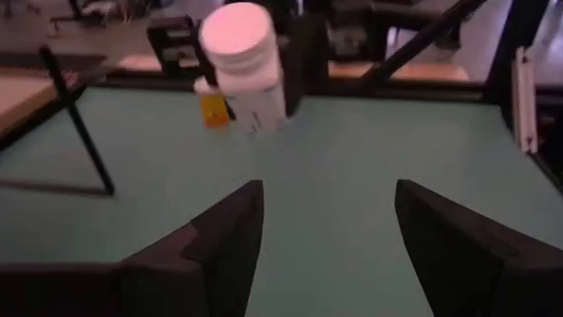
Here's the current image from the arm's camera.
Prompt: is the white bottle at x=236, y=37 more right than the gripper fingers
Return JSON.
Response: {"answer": false}

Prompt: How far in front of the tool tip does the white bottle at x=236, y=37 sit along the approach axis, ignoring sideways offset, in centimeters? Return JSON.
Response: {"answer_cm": 8.6}

